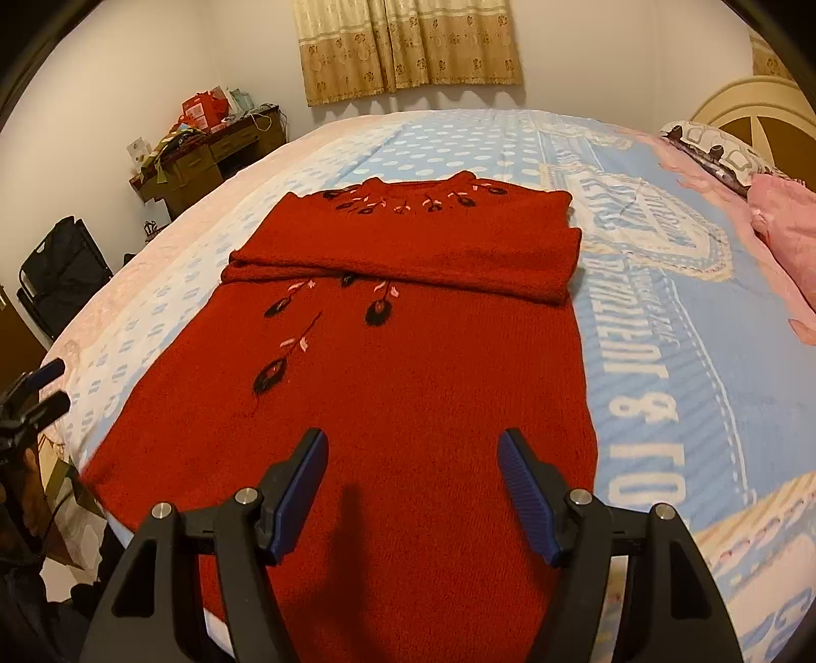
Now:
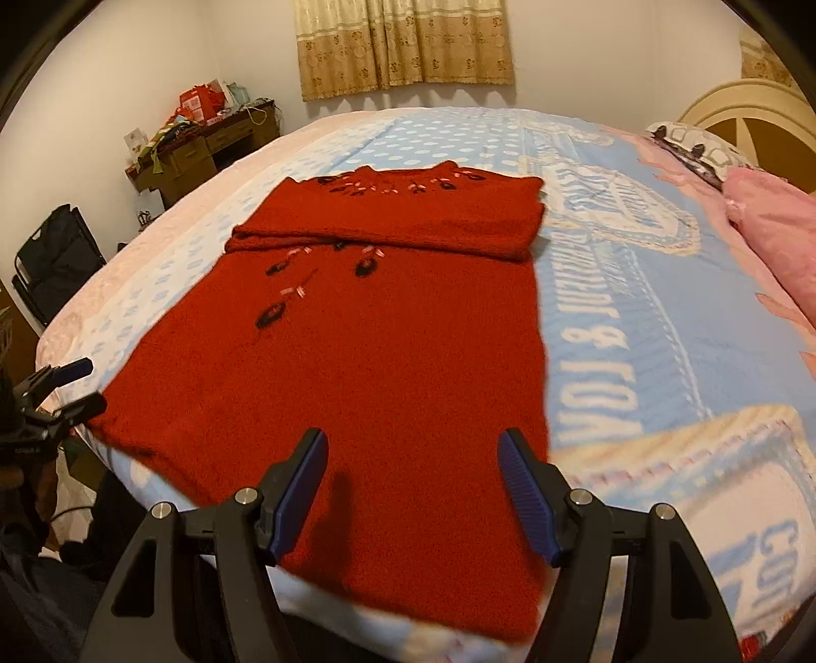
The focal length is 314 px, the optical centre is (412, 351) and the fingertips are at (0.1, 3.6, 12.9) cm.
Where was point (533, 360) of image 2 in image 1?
[581, 444]
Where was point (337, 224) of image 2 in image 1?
[345, 252]
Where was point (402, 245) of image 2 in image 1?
[420, 281]
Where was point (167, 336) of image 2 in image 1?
[160, 385]
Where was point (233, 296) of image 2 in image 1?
[229, 342]
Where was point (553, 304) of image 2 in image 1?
[598, 363]
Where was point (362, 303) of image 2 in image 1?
[376, 361]
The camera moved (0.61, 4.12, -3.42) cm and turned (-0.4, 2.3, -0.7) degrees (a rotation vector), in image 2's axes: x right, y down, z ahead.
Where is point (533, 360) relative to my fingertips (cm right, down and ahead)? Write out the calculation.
Same point in image 1: (581, 444)
Lens distortion: too large to triangulate
Depth by eye ≈ 16.4 cm
Right of the camera ≈ 6.7 cm
Down from the camera ≈ 0.5 cm
From the fingertips = (right, down, depth) - fingertips = (6.7, 0.5, 16.4) - (0.1, 3.6, 12.9) = (6.6, -3.1, 3.5) cm
Between the fingers? no
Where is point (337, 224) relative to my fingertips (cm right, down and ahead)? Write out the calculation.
Same point in image 1: (345, 252)
Lens distortion: too large to triangulate
Depth by eye ≈ 31.2 cm
Right of the camera ≈ -8.0 cm
Down from the camera ≈ -13.8 cm
From the fingertips = (right, down, depth) - fingertips = (-8.0, -13.8, 31.2) - (0.1, 3.6, 12.9) = (-8.1, -17.4, 18.3) cm
Between the fingers? no
